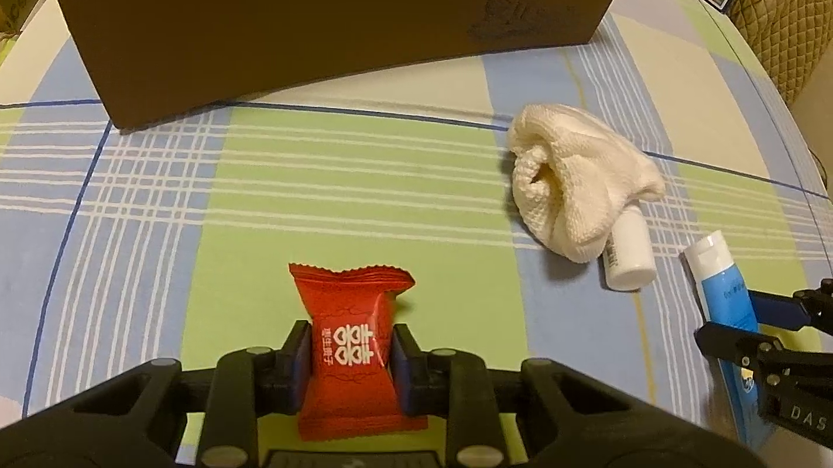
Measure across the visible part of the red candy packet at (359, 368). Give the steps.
Physical size ≈ 5.9 cm
Edge pixels: (353, 269), (363, 435)
Apparent size = sqrt((363 - 353)^2 + (435 - 269)^2) = 166 px
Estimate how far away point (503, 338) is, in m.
0.180
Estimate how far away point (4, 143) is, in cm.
20.6
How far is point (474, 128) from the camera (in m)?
0.236
